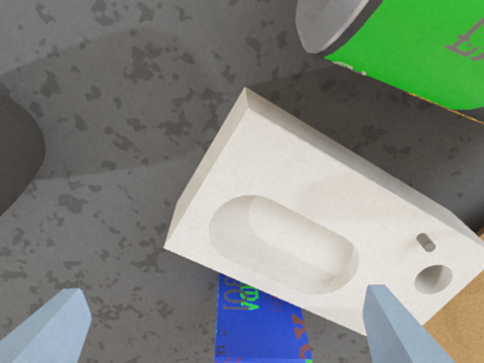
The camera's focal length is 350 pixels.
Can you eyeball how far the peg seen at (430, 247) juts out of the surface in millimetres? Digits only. 6
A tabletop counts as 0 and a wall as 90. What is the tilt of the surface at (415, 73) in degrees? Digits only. 61
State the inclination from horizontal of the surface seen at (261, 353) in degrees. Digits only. 88
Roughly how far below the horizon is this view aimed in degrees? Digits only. 64
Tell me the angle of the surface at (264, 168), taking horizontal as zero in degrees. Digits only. 0
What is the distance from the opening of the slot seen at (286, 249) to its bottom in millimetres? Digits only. 8
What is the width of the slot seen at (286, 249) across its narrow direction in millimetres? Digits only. 29
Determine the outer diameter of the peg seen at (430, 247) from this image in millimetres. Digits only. 4
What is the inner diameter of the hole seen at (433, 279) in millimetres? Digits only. 15
